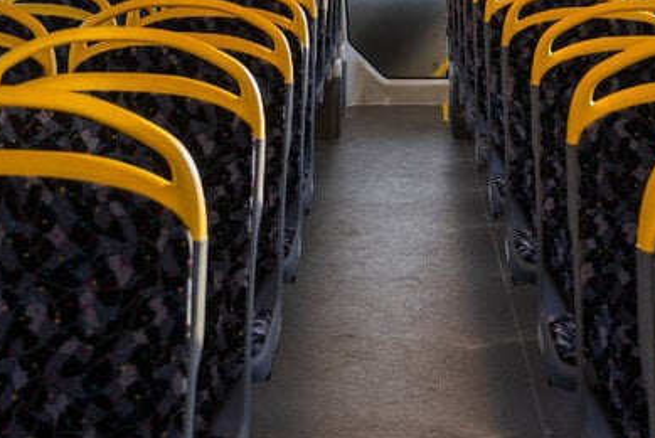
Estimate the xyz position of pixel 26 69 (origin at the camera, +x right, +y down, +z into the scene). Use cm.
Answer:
(-79, -39, 399)

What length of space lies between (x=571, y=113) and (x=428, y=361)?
2.15 m

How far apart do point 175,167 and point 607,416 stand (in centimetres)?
118

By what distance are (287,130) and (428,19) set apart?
9.75 meters

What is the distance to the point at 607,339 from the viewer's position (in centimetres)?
285

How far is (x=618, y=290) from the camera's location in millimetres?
2880

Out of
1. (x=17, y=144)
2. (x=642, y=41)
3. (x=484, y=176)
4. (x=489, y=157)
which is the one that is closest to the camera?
(x=17, y=144)

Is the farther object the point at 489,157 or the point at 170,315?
the point at 489,157

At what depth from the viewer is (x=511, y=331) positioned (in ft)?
16.9

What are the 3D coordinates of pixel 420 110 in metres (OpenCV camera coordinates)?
(0.66, -0.77, 10.71)

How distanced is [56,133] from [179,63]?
1.07 meters

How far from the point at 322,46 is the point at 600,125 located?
410 cm

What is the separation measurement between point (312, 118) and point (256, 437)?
5.21 feet

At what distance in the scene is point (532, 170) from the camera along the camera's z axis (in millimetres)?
3909

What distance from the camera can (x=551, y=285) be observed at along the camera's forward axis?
354cm

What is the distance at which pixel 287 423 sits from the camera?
4303mm

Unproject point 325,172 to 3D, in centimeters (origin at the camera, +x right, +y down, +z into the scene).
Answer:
(-1, -25, 829)

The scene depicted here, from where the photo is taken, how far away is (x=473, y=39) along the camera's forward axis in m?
6.33

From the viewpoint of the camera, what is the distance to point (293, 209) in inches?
184

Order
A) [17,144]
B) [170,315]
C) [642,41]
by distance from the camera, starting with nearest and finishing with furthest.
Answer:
1. [170,315]
2. [17,144]
3. [642,41]

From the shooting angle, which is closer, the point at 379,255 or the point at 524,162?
the point at 524,162

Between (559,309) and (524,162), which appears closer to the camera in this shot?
(559,309)

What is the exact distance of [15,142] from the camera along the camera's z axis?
2.72 metres
